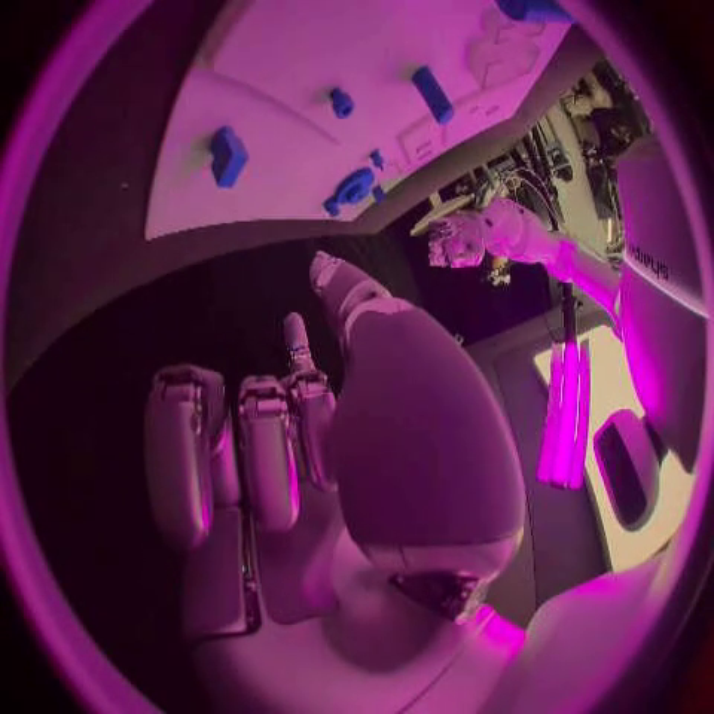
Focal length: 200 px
front-most of point <186, 243>, point <323, 188>	point <186, 243>
camera depth of point <231, 158>	7.7cm
camera-to-point <289, 140> distance	11.1cm
range point <323, 188> to point <262, 214>	8.4cm
